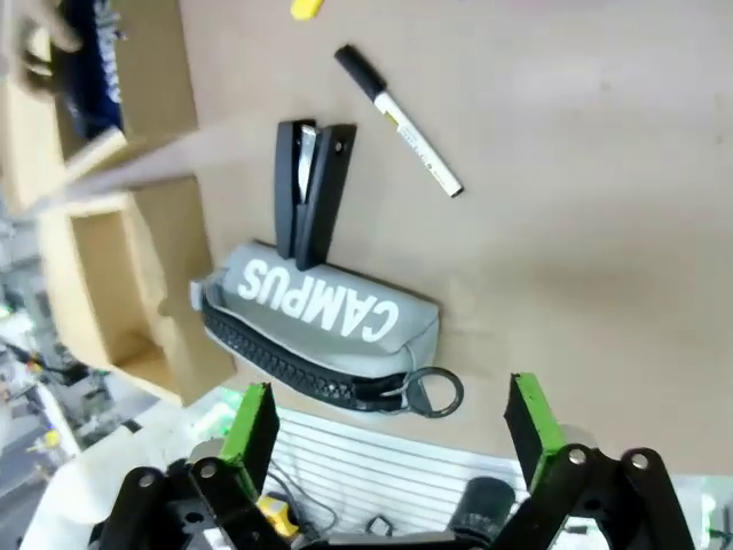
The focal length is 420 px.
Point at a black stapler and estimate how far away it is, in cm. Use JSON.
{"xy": [312, 155], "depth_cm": 29.8}
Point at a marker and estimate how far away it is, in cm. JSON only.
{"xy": [372, 85], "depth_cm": 26.9}
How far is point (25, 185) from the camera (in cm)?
45.4
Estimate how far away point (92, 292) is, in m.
0.47
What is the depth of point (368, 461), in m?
0.65
